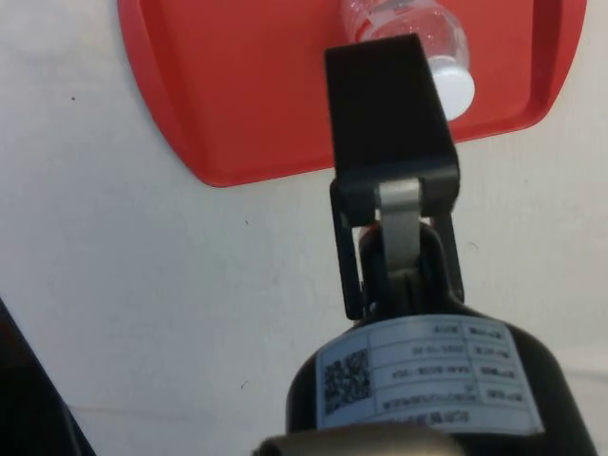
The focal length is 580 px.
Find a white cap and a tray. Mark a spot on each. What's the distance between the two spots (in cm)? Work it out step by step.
White cap: pixel (454, 83), depth ≈ 33.3 cm
Tray: pixel (229, 71), depth ≈ 52.9 cm
Difference in the image plane ≈ 16.7 cm
Depth difference = 52.9 − 33.3 = 19.6 cm
Straight-line distance = √(difference in the image plane² + depth difference²) = √(16.7² + 19.6²) = 25.7 cm
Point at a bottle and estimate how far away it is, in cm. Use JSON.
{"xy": [370, 19], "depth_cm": 39.3}
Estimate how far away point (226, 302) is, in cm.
67.8
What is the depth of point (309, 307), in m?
0.691
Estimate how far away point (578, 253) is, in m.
0.674
